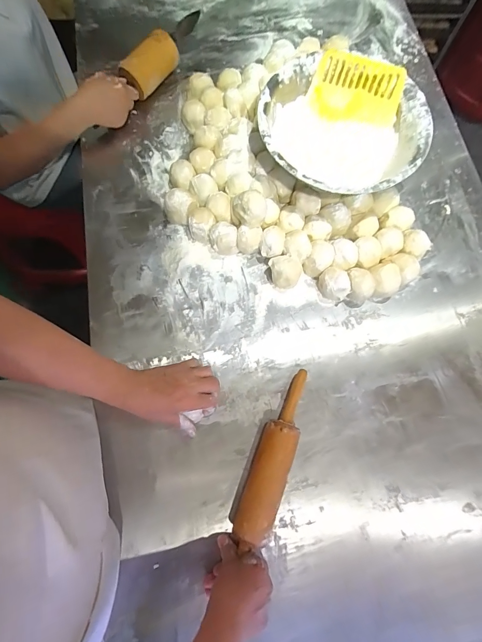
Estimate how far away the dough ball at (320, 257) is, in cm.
59.6
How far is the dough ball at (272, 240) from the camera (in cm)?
59.7
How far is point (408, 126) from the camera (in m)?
0.54
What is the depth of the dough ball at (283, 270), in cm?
58.2
